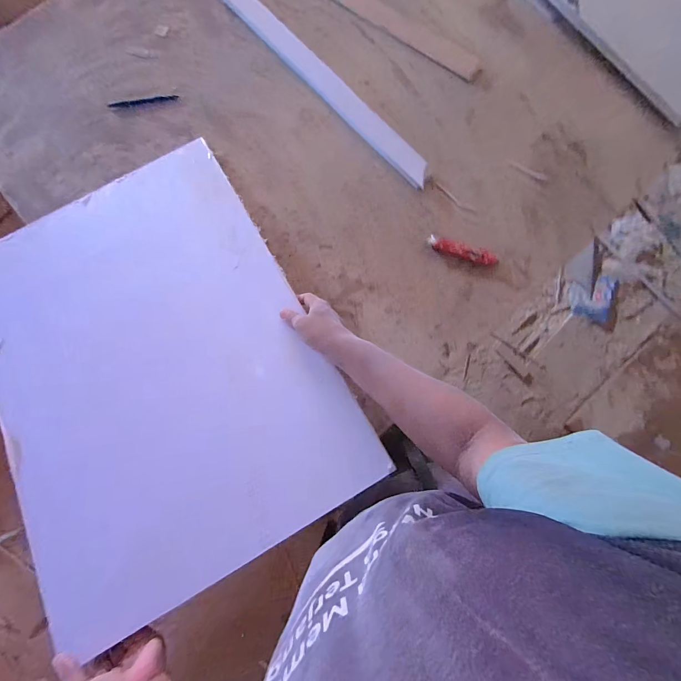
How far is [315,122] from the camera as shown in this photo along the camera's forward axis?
736 millimetres

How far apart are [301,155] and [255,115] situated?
152mm

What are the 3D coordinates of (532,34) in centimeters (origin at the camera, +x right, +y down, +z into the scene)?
(45.5, -72.6, 78.4)

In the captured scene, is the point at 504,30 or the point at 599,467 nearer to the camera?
the point at 599,467

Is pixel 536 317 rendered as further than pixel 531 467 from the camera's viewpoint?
Yes

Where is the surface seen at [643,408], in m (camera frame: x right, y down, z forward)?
(1.241, 0.279, 1.354)

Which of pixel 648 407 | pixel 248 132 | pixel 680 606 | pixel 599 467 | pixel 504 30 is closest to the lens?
pixel 680 606

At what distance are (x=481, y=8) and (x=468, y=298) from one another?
776 millimetres

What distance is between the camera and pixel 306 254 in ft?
2.22

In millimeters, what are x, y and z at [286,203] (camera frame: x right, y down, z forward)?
(-115, -293, 706)

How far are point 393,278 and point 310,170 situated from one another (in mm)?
304

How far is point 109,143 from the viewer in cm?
73.5

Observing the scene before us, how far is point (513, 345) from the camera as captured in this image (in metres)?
1.44

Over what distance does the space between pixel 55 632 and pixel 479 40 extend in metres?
1.38

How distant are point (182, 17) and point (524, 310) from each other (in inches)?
59.46

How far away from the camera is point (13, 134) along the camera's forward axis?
2.331 feet

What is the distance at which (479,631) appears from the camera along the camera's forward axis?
0.17 metres

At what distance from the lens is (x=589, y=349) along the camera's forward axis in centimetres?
144.5

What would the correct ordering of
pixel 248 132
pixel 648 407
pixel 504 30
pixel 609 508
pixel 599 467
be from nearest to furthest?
pixel 609 508 < pixel 599 467 < pixel 248 132 < pixel 504 30 < pixel 648 407

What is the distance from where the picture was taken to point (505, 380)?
1.41m

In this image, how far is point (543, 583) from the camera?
167mm

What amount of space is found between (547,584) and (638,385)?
166.1cm

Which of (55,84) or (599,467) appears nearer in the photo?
(599,467)
